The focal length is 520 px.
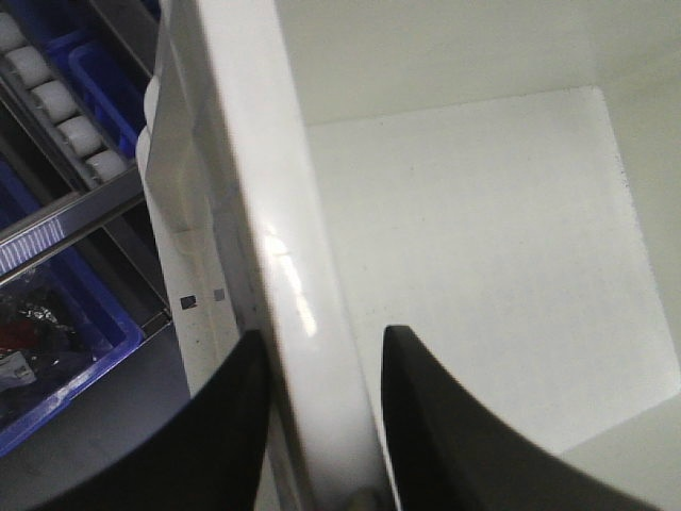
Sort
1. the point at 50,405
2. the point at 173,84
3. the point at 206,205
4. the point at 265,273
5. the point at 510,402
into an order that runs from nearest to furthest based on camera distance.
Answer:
the point at 265,273, the point at 173,84, the point at 206,205, the point at 510,402, the point at 50,405

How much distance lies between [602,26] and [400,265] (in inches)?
7.00

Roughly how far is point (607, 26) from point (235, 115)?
28.4cm

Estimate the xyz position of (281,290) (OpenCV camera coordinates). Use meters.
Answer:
(-0.009, 0.011, 0.095)

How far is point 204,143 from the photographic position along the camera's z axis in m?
0.123

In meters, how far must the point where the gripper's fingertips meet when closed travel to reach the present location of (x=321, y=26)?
0.123

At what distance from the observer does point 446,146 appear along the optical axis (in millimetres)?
355

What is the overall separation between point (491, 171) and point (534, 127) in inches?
2.12

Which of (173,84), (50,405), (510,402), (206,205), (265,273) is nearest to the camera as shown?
(265,273)

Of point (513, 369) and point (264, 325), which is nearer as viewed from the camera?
point (264, 325)

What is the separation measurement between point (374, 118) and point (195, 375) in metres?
0.187

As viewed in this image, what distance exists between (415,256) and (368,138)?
80 millimetres

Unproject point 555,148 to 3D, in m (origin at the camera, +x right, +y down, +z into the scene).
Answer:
(0.166, -0.061, 0.391)

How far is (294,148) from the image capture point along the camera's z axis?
10.1 cm

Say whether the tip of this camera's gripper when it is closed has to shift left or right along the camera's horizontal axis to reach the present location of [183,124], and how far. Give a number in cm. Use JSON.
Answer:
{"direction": "left", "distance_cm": 6.1}

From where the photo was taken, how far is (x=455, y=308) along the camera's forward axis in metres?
0.337

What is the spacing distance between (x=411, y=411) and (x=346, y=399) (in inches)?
0.46

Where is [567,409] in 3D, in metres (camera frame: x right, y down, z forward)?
(0.159, 0.119, 0.357)

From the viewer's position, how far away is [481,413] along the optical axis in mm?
84

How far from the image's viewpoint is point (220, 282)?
0.249 m

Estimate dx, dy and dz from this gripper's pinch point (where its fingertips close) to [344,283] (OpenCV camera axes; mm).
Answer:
(8, 1, 195)

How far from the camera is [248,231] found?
0.326 ft

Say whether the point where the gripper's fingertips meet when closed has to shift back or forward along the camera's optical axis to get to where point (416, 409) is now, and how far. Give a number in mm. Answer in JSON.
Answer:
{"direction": "back", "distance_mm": 33}

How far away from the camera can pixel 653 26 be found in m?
0.321

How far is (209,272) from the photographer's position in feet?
0.884

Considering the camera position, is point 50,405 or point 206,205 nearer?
point 206,205

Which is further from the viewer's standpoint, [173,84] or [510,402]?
[510,402]
